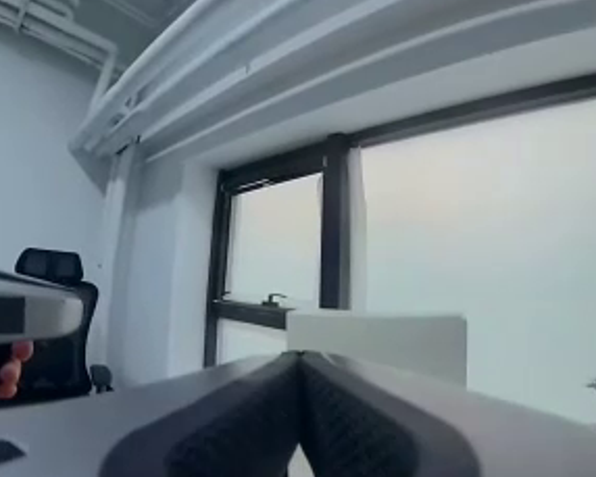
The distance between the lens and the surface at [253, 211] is 1.92 m.
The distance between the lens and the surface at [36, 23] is 1.66 m.
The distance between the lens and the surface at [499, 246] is 1.05 m.
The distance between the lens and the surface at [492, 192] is 1.08 m.
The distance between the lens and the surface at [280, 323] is 1.63 m.
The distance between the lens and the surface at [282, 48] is 1.19 m.
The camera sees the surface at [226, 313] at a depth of 1.92 m.
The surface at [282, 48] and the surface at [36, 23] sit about 2.18 m from each other.
